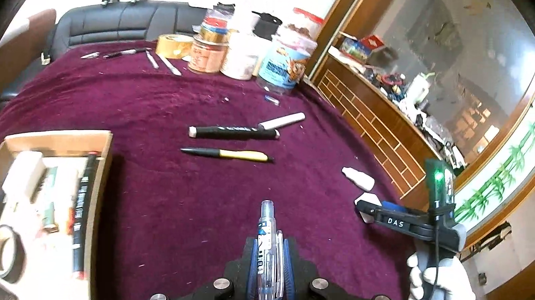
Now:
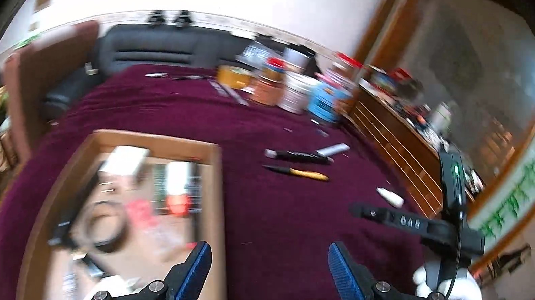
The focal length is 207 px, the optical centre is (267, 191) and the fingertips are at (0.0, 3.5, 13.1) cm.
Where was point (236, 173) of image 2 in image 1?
[143, 164]
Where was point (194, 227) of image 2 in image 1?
[76, 249]
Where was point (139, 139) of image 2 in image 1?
[39, 140]
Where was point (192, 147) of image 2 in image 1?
[89, 139]
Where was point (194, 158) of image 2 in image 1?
[92, 151]
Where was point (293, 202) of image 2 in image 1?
[216, 196]
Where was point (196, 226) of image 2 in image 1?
[78, 247]
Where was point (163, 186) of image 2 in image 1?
[52, 197]
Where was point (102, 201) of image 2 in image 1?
[2, 224]
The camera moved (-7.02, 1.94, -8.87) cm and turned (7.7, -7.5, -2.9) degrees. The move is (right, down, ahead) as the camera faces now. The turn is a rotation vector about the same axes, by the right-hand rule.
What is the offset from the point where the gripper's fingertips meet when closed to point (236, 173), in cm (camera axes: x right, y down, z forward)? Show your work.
Match in image 1: (143, 164)
Lens distortion: too large to triangulate
Estimated depth ≈ 32.0 cm
Right of the camera = (x - centre x) * depth / focal length = (236 - 267) * 32.0 / 207 = -4.8 cm
Down from the camera = (y - centre y) * depth / focal length = (173 - 191) * 32.0 / 207 = -2.8 cm
From the fingertips = (right, down, depth) - fingertips = (-4.8, -2.8, 32.0) - (0.0, 3.5, 13.1) = (-4.8, -6.3, 18.9) cm
Is that point where the fingertips would close? no
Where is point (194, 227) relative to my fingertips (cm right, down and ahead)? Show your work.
Match in image 1: (76, 249)
Lens distortion: too large to triangulate
Estimated depth ≈ 22.0 cm
Right of the camera ≈ -8.2 cm
Down from the camera ≈ 4.0 cm
From the fingertips = (right, down, depth) - fingertips = (-8.2, 4.0, 22.0) - (0.0, 3.5, 13.1) = (-8.2, 0.5, 8.9) cm
Is that point where the fingertips would close? no
